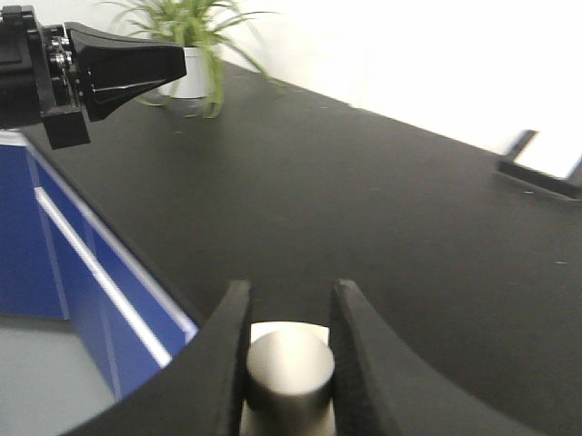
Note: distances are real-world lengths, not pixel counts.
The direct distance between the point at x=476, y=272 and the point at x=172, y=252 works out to 40.0cm.
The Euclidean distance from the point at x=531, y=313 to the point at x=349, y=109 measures 77.5cm.
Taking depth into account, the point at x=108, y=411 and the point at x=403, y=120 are 111.9cm apart.
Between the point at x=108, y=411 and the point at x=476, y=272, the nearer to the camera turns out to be the point at x=108, y=411.
